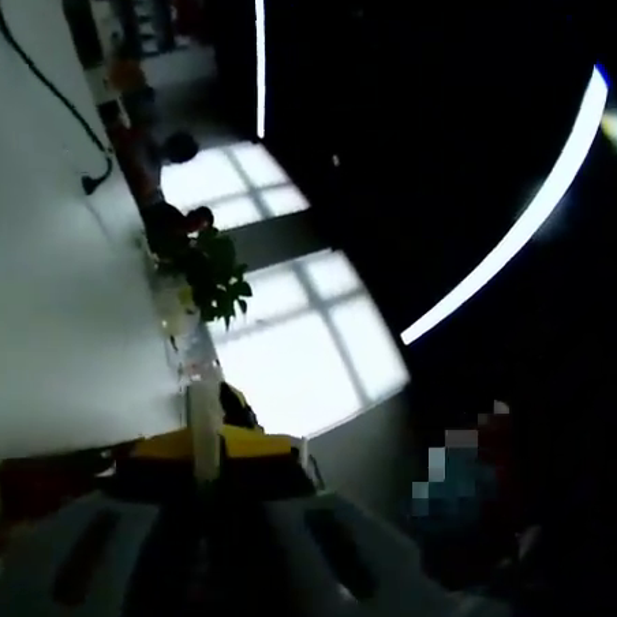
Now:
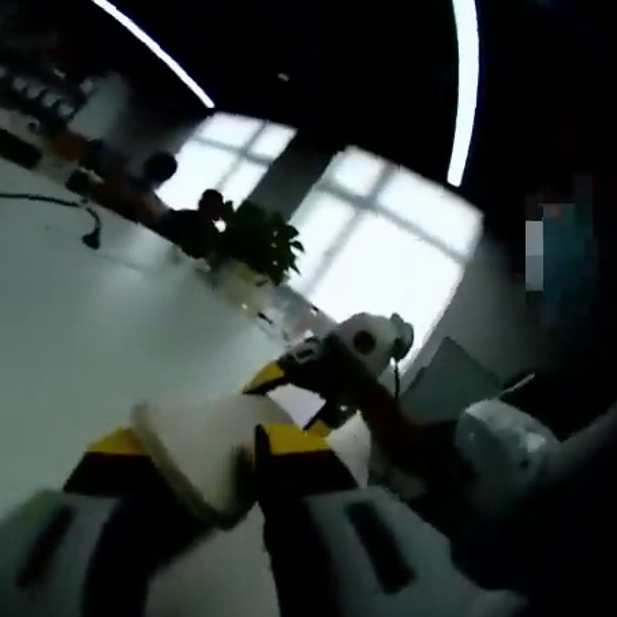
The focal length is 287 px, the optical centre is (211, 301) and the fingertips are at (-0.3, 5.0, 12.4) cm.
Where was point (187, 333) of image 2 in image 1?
[99, 318]
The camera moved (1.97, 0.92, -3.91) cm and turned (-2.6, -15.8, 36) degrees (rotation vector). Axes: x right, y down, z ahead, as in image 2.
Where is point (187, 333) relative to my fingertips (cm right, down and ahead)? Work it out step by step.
Same point in image 1: (99, 318)
Lens distortion: too large to triangulate
Estimated depth ~ 38.1 cm
Right of the camera = (x - centre x) * depth / focal length = (187 - 211) * 38.1 / 287 = -3.2 cm
Down from the camera = (y - centre y) * depth / focal length = (333 - 301) * 38.1 / 287 = 4.2 cm
From the fingertips = (right, down, depth) - fingertips = (-3.2, 4.2, 38.1) - (-0.3, 5.0, 12.4) = (-2.9, -0.8, 25.7) cm
Would closing now pinch that exact spot? no
